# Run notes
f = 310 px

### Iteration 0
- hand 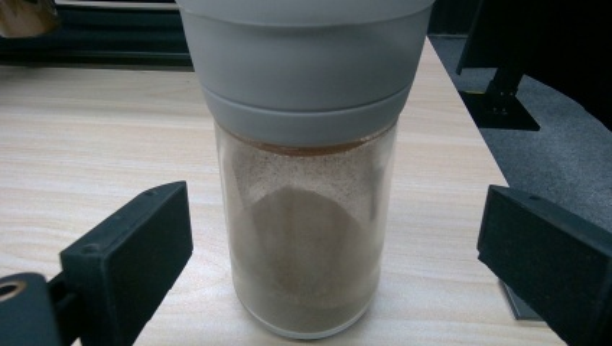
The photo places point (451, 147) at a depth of 7.4 inches.

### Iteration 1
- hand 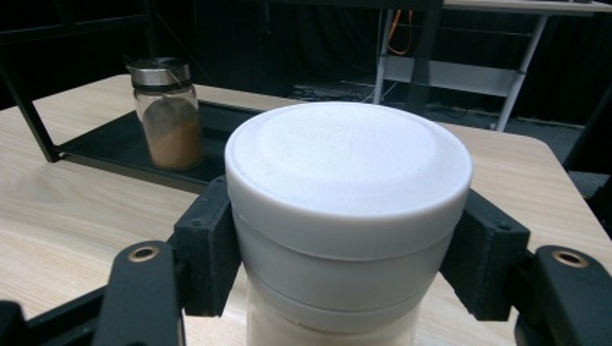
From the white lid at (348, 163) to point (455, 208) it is 0.9 inches.

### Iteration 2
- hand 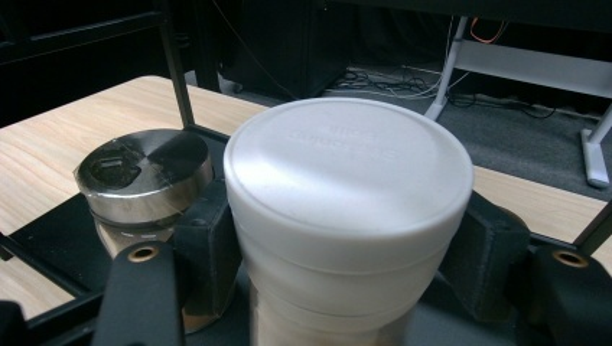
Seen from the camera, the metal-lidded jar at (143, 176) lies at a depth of 5.7 inches.
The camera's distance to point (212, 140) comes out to 14.6 inches.
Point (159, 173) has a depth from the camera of 5.8 inches.
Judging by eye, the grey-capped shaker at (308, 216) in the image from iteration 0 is 3.1 inches from the camera.
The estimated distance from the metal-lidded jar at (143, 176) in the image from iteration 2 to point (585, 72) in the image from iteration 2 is 72.4 inches.
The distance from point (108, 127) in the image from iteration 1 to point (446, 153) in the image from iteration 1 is 18.6 inches.
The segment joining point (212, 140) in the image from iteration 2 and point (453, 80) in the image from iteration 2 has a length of 74.3 inches.
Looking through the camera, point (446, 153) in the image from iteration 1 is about 2.8 inches away.
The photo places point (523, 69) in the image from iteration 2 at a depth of 58.8 inches.
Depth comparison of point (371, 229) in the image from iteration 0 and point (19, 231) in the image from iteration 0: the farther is point (19, 231) in the image from iteration 0.
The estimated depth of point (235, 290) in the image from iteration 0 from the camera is 4.6 inches.
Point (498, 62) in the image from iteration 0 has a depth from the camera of 39.0 inches.
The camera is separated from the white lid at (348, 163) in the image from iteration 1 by 2.6 inches.
